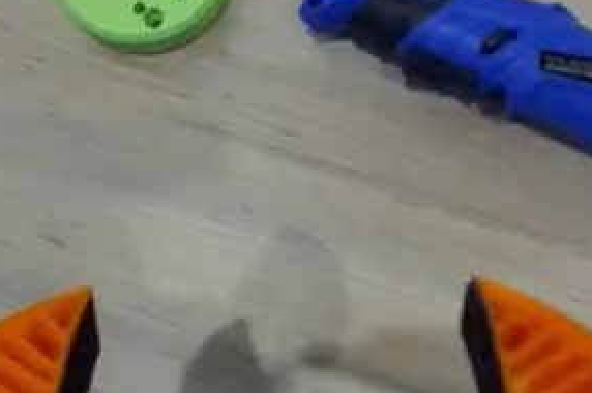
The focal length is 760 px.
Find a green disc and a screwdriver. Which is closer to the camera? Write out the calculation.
Green disc: at (150, 19), depth ≈ 37.1 cm
Screwdriver: at (493, 48), depth ≈ 33.2 cm
Depths: 33.2 < 37.1
Answer: screwdriver
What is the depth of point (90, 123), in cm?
38.4
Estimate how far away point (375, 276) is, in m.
0.367
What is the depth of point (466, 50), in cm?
33.6
